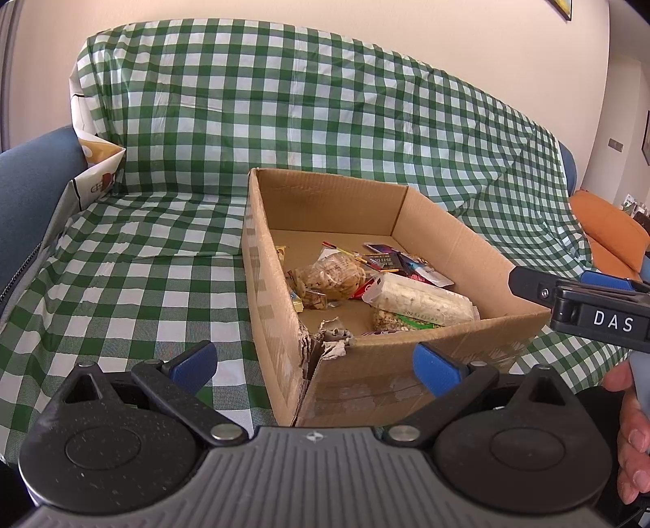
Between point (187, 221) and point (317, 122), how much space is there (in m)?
0.376

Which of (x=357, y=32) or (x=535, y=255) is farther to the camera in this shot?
(x=535, y=255)

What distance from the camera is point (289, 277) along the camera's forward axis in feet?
1.152

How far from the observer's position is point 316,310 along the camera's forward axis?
0.345 metres

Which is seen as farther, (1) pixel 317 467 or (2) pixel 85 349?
(2) pixel 85 349

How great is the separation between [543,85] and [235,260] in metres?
1.533

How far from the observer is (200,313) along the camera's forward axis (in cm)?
34.0

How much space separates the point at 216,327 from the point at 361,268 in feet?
0.591

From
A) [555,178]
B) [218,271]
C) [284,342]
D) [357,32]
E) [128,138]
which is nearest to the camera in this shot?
[284,342]

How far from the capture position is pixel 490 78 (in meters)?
0.838

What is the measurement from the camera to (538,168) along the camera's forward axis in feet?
3.009

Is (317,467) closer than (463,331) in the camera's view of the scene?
Yes

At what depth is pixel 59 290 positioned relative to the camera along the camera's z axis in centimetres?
29.3

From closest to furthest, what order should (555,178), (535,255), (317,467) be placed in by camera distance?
(317,467), (535,255), (555,178)

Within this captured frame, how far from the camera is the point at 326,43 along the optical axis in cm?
58.5

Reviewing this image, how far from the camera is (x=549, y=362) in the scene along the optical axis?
369mm

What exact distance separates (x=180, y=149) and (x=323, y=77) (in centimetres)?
36.8

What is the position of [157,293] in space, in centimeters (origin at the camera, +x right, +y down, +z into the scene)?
(-20.4, 2.9, 34.8)

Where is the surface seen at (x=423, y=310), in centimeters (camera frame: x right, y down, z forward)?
(11.2, 4.1, 30.3)

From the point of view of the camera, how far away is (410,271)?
1.343 ft

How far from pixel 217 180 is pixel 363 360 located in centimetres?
54.8

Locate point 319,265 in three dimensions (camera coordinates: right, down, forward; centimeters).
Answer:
(0.3, -0.6, 33.4)

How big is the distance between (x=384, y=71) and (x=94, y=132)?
70.2 centimetres
